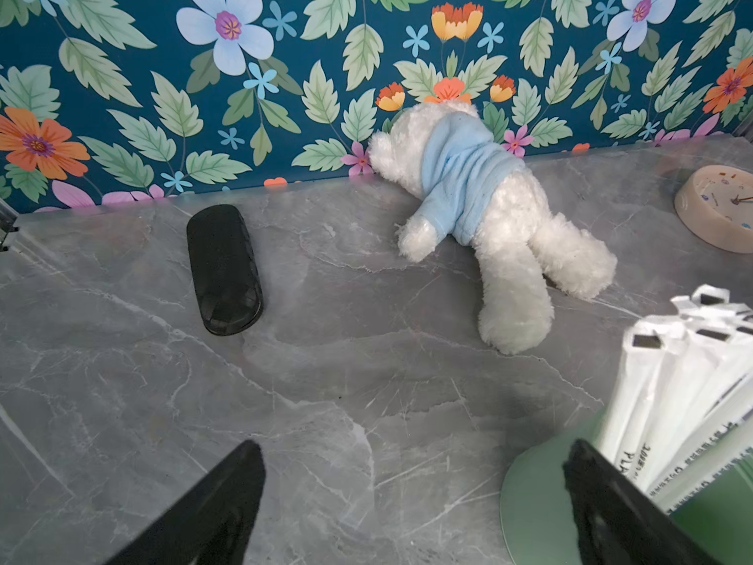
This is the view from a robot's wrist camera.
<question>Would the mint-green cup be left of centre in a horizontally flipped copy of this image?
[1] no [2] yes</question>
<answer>2</answer>
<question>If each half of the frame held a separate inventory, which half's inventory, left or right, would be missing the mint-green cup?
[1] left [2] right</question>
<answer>1</answer>
